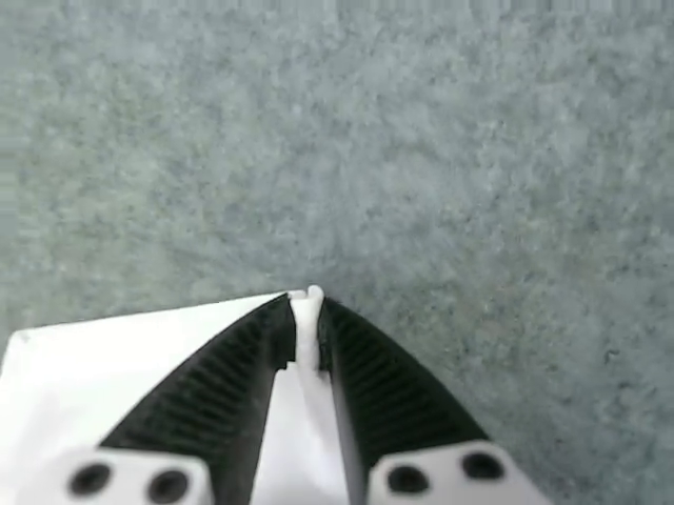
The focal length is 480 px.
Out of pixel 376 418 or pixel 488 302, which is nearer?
pixel 376 418

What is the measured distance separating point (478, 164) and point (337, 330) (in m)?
0.06

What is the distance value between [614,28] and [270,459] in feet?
0.45

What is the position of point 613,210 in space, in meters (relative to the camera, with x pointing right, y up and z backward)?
(0.071, 0.009, -0.122)

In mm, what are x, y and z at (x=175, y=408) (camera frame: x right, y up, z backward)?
(-29, -30, -88)

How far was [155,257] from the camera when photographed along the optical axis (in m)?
0.12

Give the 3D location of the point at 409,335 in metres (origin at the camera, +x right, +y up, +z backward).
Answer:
(0.021, -0.023, -0.126)

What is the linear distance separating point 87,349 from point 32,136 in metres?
0.06

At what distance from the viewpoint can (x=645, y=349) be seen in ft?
0.41

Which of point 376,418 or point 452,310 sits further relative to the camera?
point 452,310

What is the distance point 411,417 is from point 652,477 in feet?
0.29

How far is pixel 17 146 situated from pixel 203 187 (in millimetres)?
49

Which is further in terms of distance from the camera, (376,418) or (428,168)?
(428,168)

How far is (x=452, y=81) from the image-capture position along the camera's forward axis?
11.9cm

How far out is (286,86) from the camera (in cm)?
12.0

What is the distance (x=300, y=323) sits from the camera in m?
0.12

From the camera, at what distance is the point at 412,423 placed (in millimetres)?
88

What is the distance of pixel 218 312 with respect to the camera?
0.413 feet

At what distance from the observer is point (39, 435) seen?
4.90 inches

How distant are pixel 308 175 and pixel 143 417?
0.07 metres

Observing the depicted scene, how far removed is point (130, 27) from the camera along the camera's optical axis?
0.392ft
